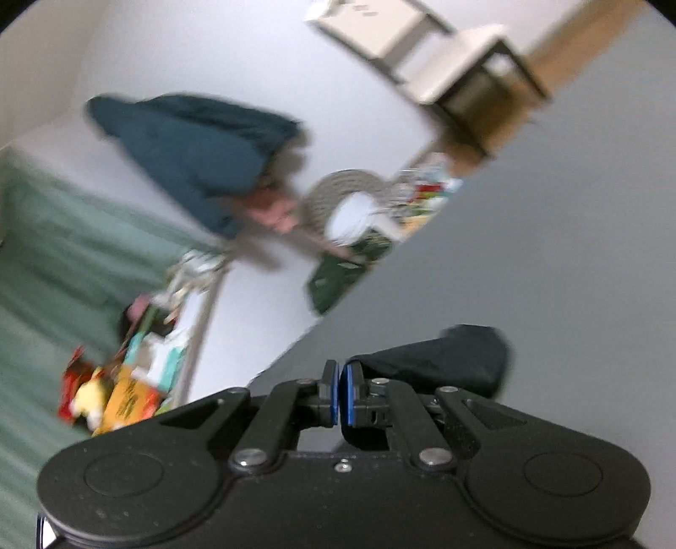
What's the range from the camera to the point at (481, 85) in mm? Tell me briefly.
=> It's roughly 1122 mm from the lens.
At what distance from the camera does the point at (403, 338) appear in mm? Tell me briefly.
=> It's roughly 362 mm from the lens.
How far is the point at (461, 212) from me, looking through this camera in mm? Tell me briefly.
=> Looks like 366 mm.
